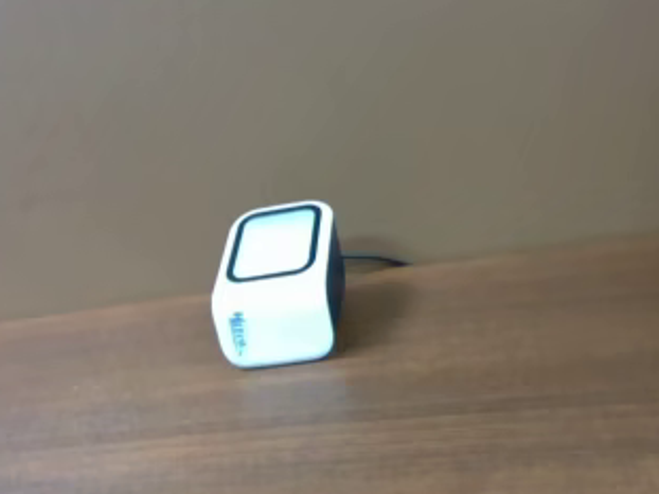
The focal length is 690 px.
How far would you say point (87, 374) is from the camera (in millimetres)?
588

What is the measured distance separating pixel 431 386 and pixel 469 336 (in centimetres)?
6.5

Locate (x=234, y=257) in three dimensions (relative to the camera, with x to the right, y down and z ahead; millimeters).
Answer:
(-72, 9, 549)

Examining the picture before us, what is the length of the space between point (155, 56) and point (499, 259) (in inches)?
13.36

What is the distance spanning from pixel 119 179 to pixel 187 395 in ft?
0.790

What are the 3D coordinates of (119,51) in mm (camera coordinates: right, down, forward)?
(-174, -163, 611)

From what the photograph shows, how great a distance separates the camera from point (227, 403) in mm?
488

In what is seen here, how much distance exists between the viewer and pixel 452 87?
55.9 centimetres

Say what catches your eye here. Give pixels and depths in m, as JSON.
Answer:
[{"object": "scanner", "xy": [276, 287], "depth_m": 0.507}]

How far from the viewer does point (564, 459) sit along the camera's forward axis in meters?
0.350

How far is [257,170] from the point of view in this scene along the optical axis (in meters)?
0.627

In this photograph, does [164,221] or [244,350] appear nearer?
[244,350]

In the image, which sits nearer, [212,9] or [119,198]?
[212,9]

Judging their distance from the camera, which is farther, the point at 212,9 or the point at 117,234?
the point at 117,234

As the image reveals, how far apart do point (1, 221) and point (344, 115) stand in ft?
1.188

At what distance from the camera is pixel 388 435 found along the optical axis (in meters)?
0.408

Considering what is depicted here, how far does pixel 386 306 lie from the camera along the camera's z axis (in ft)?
1.862

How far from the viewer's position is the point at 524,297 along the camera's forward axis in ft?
1.709
